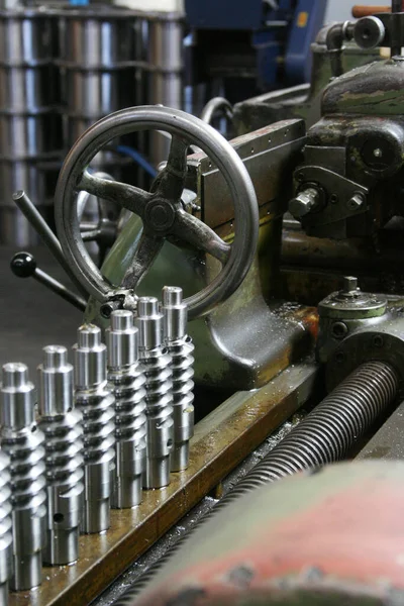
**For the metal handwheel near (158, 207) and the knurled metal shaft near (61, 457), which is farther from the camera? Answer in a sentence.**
Of the metal handwheel near (158, 207) and the knurled metal shaft near (61, 457), the one with the larger depth is the metal handwheel.

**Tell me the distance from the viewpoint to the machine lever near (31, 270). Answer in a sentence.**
The machine lever near (31, 270) lies at roughly 2.15 m from the camera.

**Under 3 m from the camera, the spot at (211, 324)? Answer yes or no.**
Yes.

